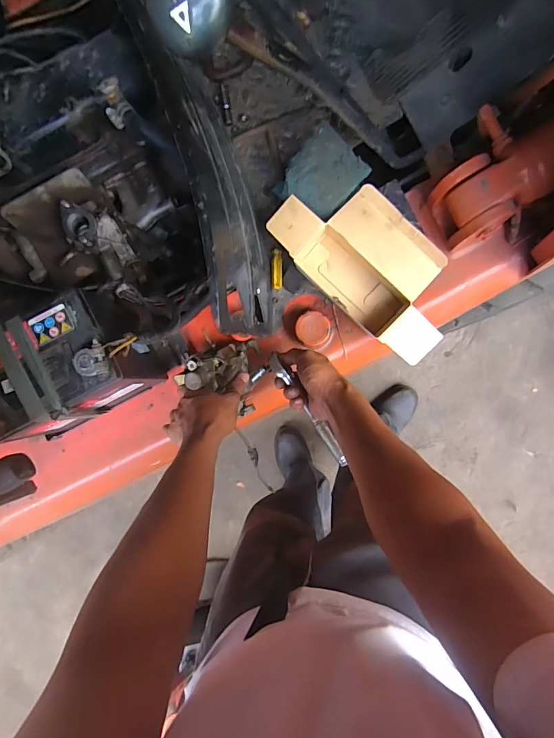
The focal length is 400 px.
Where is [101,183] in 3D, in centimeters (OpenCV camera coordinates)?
(-28.6, -30.2, 64.8)

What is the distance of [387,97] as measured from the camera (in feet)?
2.03

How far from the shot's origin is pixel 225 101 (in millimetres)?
686

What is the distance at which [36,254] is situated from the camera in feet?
2.19

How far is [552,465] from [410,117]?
119.9 cm

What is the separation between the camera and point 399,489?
38.5 centimetres

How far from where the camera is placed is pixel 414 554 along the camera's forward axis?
1.125 feet

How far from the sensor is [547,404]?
1.33m

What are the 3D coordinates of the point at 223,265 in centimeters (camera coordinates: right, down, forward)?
(-6.7, -12.8, 49.6)

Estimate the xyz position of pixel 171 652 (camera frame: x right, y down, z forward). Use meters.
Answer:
(-0.079, 0.212, 0.298)

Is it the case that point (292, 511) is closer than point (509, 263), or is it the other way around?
point (509, 263)

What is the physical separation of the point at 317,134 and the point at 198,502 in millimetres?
539

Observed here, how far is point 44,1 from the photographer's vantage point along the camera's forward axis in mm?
731

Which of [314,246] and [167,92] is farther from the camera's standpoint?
[314,246]

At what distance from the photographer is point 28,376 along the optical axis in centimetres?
47.4

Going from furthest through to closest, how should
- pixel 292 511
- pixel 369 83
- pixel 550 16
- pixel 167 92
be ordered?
pixel 292 511, pixel 369 83, pixel 550 16, pixel 167 92

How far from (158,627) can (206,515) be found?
134 mm

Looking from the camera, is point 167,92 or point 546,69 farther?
point 546,69

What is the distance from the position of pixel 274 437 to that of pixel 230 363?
73.9cm

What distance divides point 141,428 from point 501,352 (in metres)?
1.18

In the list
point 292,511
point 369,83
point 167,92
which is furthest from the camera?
point 292,511

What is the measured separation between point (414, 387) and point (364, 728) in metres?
1.20

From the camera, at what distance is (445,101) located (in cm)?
62.8
